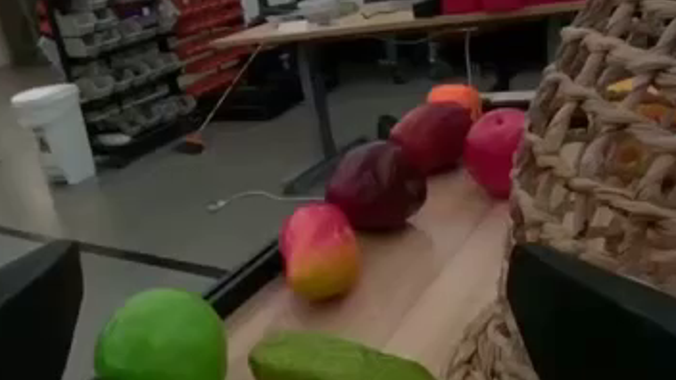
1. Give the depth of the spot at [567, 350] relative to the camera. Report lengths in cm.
9.8 centimetres
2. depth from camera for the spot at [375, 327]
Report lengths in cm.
44.5 centimetres
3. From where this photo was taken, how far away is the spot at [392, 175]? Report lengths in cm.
56.1 centimetres
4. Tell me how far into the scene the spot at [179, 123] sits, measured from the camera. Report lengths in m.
4.363 metres
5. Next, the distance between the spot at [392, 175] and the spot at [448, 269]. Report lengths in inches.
4.0 inches
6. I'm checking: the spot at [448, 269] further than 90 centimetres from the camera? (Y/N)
N
